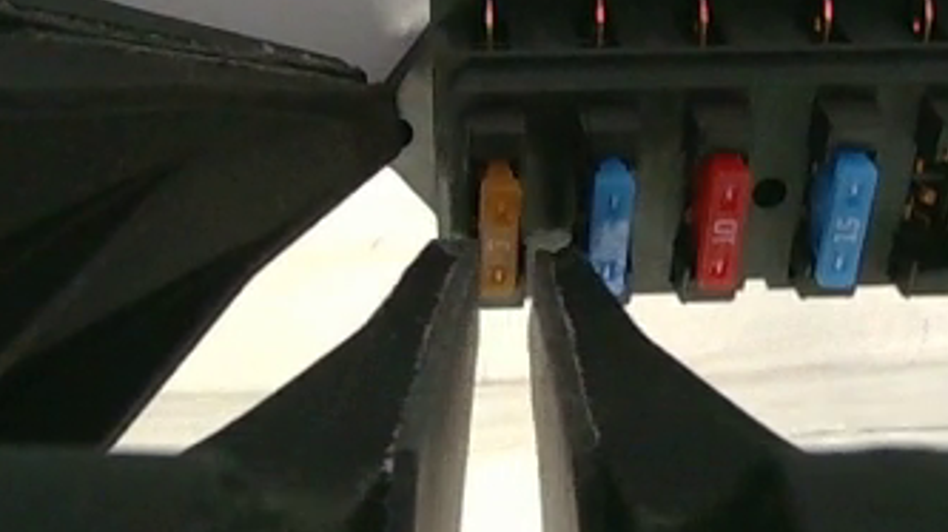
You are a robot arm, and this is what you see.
Check whether the fuse box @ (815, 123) lies right of the TCP.
yes
